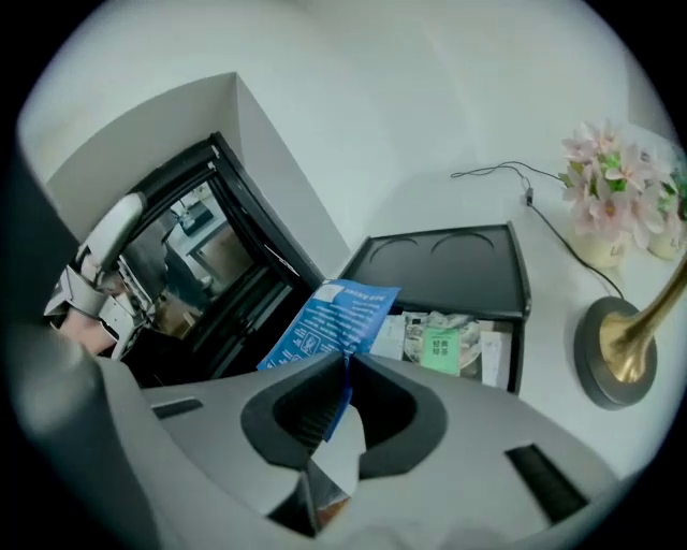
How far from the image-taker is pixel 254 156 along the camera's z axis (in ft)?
1.337

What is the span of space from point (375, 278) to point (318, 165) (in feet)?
1.192

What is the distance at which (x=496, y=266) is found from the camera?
5.47 inches

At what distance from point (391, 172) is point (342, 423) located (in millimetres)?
858

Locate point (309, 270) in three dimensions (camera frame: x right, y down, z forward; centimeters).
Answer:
(-16.6, -1.3, 73.3)

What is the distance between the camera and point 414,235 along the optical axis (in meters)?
0.253

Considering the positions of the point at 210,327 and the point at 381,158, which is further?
the point at 210,327

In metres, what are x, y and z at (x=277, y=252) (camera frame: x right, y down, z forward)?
(-0.317, -0.093, 0.716)

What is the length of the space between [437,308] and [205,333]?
4.571 feet

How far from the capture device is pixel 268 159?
39.0 cm

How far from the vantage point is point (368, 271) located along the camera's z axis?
254mm

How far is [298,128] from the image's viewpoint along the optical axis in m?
0.339

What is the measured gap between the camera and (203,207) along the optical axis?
1.024 m

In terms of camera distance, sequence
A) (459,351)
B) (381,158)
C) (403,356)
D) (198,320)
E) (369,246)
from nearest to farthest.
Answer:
(459,351) < (403,356) < (369,246) < (381,158) < (198,320)

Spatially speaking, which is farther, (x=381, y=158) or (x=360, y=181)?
(x=381, y=158)

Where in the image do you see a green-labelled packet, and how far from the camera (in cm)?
(436,345), 14.7 cm

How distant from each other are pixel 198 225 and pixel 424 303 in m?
1.560

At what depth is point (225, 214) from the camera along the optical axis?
0.728 m

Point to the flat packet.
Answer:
[337,321]

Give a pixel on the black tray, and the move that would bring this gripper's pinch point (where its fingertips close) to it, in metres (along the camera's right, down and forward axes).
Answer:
(452,264), offset (0.137, -0.063, 0.070)
